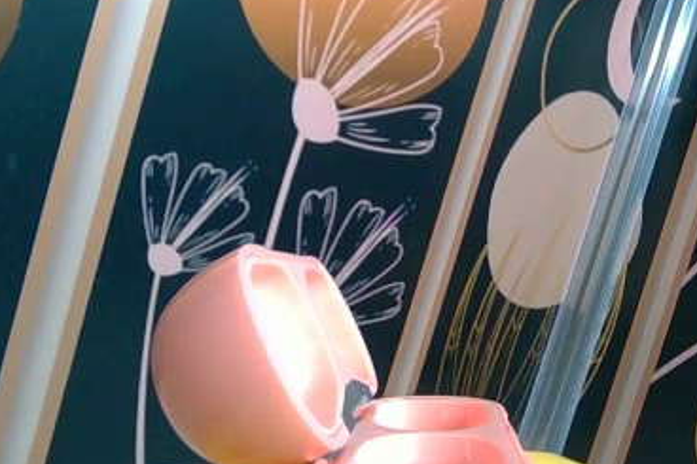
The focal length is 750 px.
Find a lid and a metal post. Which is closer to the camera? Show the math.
Lid: at (264, 374), depth: about 7.5 cm
Metal post: at (580, 319), depth: about 89.6 cm
Comparison: 7.5 < 89.6
Answer: lid
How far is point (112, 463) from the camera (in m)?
0.540
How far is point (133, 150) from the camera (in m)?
0.494
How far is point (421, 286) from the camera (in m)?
0.720
